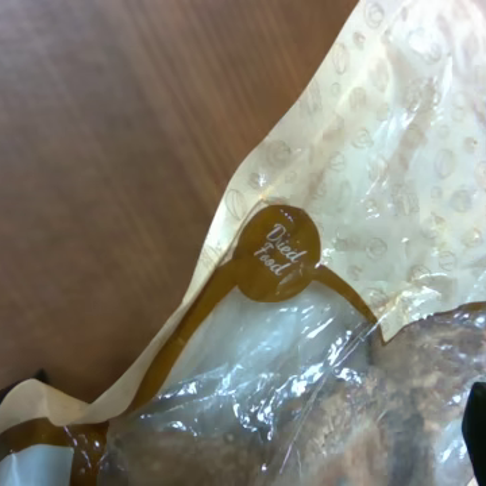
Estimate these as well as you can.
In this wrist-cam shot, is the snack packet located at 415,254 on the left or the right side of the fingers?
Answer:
Right.
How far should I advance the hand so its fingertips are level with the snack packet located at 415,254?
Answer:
Roughly 4.9cm.
